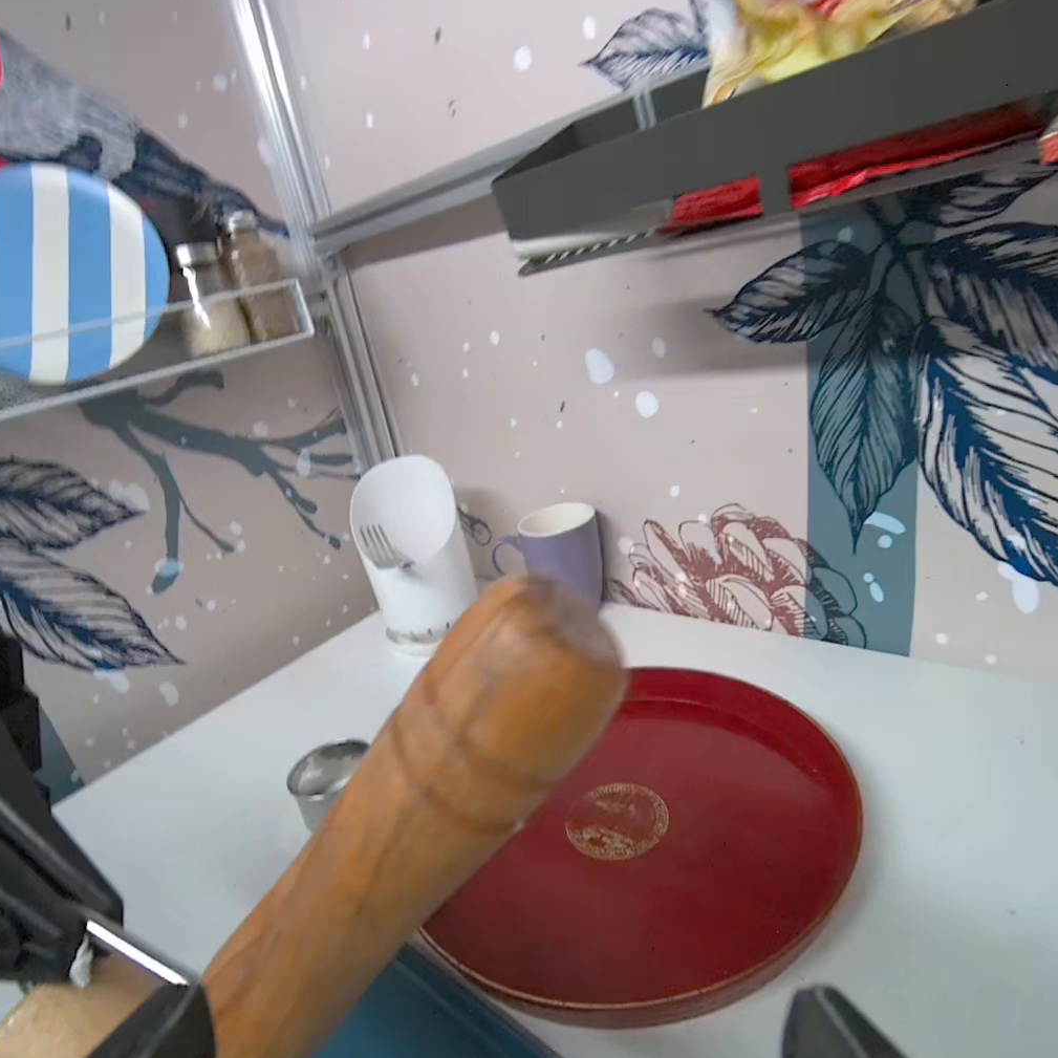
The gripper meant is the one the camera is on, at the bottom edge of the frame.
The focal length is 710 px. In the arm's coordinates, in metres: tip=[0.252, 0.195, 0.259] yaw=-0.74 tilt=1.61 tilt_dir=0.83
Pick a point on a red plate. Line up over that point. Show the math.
Red plate: at (674, 875)
Going straight down, the gripper lands: below the image
Offset right in the image: about 0.065 m
Offset up in the image: about 0.271 m
Image right, in the arm's axes = (cos(yaw), sin(yaw)) = (cos(-0.74), sin(-0.74)) = (0.738, -0.674)
Image up, in the arm's axes = (-sin(yaw), cos(yaw)) = (0.674, 0.738)
Move = offset right * image right + offset up * image up = 0.065 * (0.738, -0.674) + 0.271 * (0.674, 0.738) = (0.231, 0.156) m
New position = tip + move = (0.252, 0.195) + (0.231, 0.156) = (0.483, 0.351) m
Length of the move = sqrt(0.231^2 + 0.156^2) = 0.279 m
Lined up before moving (within 0.02 m)? 0.279 >= 0.02, so no
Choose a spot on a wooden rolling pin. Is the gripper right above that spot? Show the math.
Wooden rolling pin: at (513, 699)
Going straight down, the gripper lands: below the image
Offset right in the image: about 0.007 m
Offset up in the image: about 0.022 m
Image right, in the arm's axes = (cos(yaw), sin(yaw)) = (cos(-0.74), sin(-0.74)) = (0.738, -0.674)
Image up, in the arm's axes = (-sin(yaw), cos(yaw)) = (0.674, 0.738)
Move = offset right * image right + offset up * image up = 0.007 * (0.738, -0.674) + 0.022 * (0.674, 0.738) = (0.020, 0.012) m
New position = tip + move = (0.252, 0.195) + (0.020, 0.012) = (0.272, 0.207) m
Length of the move = sqrt(0.020^2 + 0.012^2) = 0.023 m
Lined up (within 0.02 m)? 0.023 >= 0.02, so no
